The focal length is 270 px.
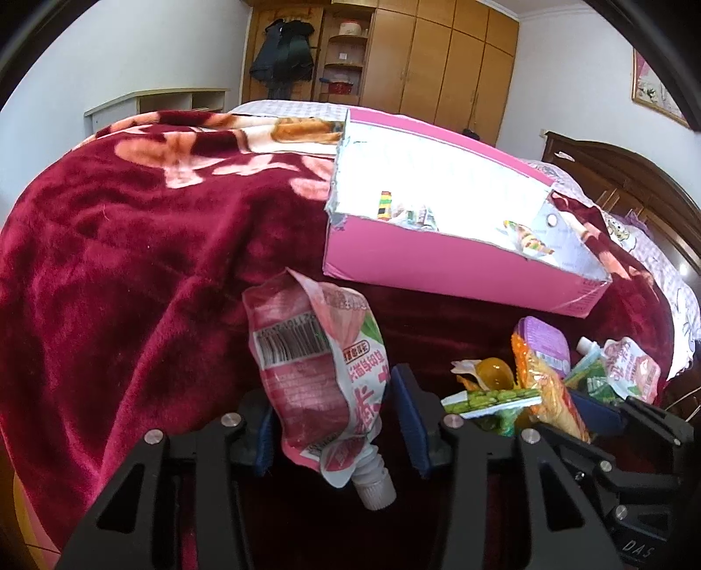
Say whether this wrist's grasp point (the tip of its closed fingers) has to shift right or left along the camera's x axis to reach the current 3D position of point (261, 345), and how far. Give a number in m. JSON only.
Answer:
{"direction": "left", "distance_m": 0.023}

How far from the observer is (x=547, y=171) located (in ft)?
3.42

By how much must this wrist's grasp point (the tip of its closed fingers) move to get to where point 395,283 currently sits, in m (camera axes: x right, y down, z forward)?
(0.037, -0.045, 0.040)

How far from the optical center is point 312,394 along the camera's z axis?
75mm

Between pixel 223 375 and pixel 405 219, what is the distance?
0.611 feet

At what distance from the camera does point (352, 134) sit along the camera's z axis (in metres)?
0.24

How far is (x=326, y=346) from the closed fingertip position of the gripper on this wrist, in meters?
0.06

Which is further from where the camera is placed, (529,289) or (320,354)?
(529,289)

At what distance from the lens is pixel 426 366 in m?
0.15

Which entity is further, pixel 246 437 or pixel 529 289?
pixel 529 289

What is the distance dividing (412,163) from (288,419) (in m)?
0.28

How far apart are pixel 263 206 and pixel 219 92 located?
2.12 m

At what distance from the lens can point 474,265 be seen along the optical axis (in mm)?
152

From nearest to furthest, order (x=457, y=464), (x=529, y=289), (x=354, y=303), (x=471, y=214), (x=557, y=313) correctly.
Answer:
1. (x=457, y=464)
2. (x=354, y=303)
3. (x=529, y=289)
4. (x=557, y=313)
5. (x=471, y=214)

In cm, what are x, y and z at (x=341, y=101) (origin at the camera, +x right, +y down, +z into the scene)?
(3.7, -215.3, 234.1)

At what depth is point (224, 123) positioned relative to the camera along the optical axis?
1.159ft

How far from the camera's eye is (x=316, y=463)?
72 millimetres

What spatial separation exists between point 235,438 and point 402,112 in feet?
9.83

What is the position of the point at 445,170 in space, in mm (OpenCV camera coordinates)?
(121, -145, 261)

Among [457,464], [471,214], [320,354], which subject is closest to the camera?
[457,464]

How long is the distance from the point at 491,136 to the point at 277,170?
10.408ft

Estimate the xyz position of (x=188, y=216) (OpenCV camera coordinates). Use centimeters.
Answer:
(-11.3, -6.2, 17.4)

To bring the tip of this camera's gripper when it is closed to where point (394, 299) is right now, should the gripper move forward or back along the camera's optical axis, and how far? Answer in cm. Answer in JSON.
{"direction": "forward", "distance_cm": 3.9}

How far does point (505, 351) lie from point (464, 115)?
308.2 cm

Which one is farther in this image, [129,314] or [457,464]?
[129,314]

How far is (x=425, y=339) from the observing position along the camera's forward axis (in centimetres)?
15.7

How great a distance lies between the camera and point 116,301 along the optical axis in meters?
0.12
